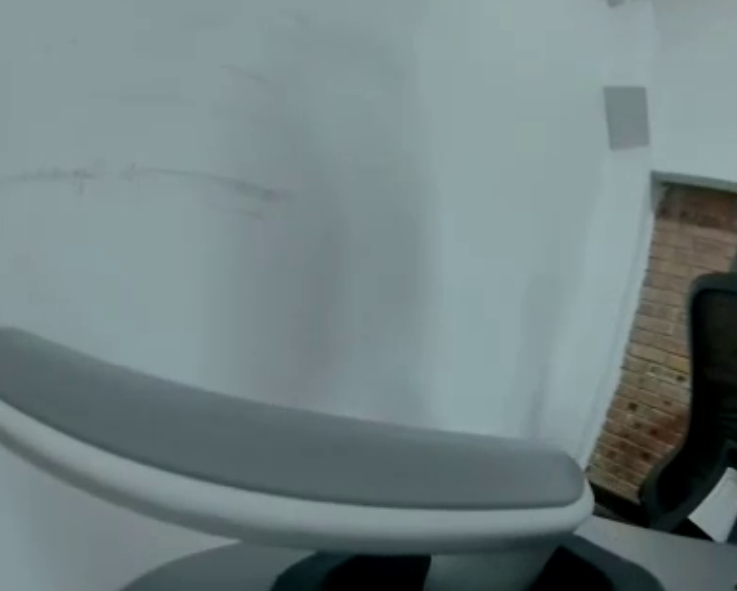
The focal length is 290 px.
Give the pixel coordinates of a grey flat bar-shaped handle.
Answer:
(255, 449)

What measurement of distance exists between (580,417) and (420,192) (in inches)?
38.87

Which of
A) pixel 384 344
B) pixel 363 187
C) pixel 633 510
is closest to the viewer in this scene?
pixel 363 187

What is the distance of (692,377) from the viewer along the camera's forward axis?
36.0cm

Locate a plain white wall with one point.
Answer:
(226, 126)

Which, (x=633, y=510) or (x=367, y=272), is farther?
(x=633, y=510)

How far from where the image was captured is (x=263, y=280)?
315 millimetres

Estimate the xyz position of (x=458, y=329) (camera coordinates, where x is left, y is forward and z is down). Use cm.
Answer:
(-16.2, 50.2, 5.9)

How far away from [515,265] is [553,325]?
34.3 cm

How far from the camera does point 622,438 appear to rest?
781 millimetres

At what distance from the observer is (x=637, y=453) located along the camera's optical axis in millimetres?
710

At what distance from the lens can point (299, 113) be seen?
0.305 meters

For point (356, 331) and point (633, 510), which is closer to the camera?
point (356, 331)

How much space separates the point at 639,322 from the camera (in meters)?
0.807

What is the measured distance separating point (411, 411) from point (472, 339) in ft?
0.616

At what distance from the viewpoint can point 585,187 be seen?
29.02 inches

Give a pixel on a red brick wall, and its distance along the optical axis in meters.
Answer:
[656, 384], 0.707 meters

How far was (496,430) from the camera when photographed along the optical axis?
66.2cm

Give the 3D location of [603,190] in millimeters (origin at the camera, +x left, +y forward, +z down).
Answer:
(-805, 818, -434)

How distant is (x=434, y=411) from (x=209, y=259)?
0.427 meters
